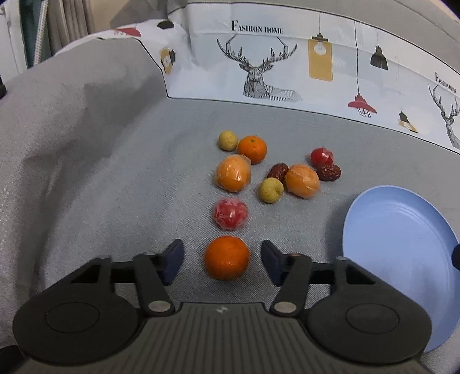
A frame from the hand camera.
Width of the wrapped red fruit please.
Answer: approx. 3.3 centimeters
i wonder if the bare mandarin is wider than 2 centimeters
Yes or no?
Answer: yes
which one closer to camera, the wrapped red fruit or the bare mandarin?
Answer: the bare mandarin
For the blue plate and the grey cloth, which is farther from the camera?
Answer: the grey cloth
